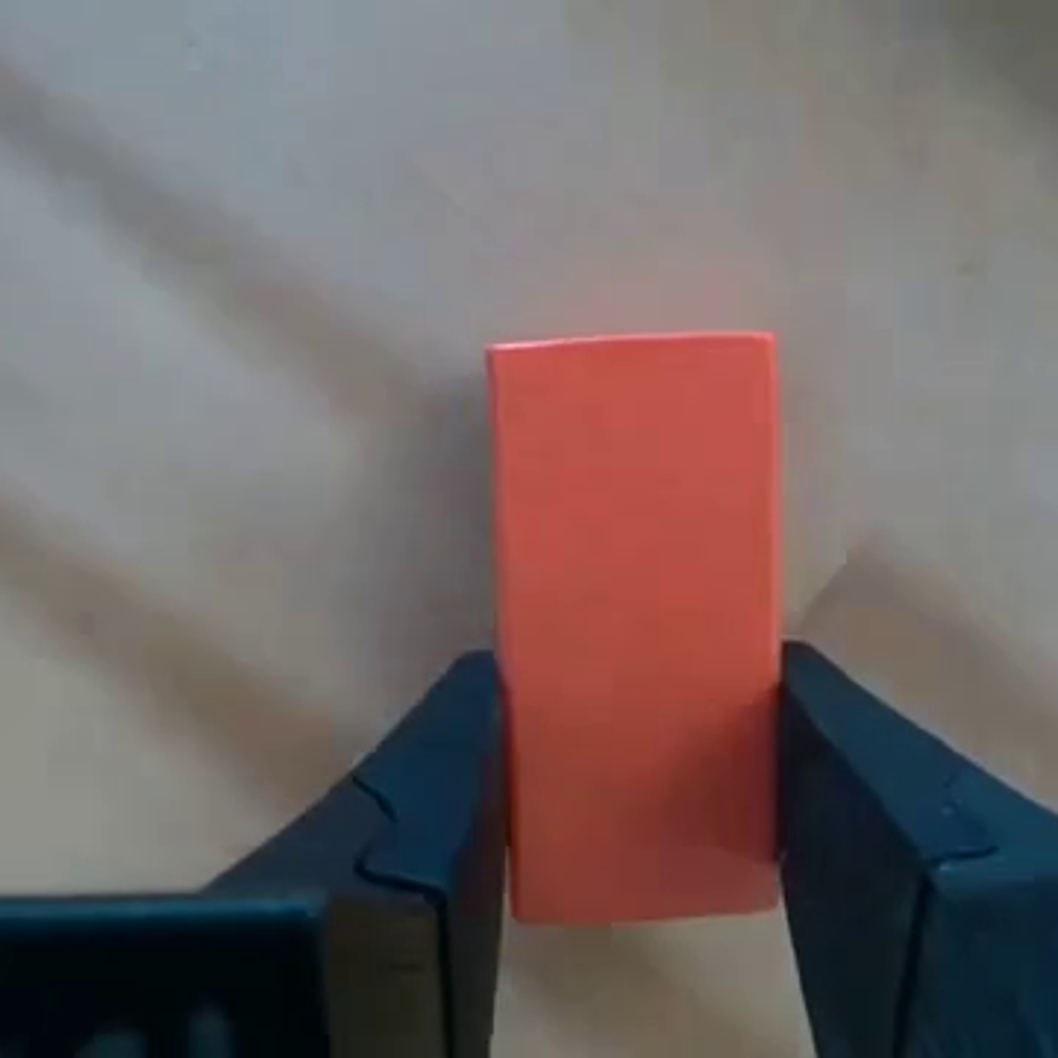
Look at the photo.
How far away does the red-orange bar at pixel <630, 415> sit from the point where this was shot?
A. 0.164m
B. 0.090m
B
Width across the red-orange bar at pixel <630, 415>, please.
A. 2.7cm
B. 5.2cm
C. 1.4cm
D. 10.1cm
A
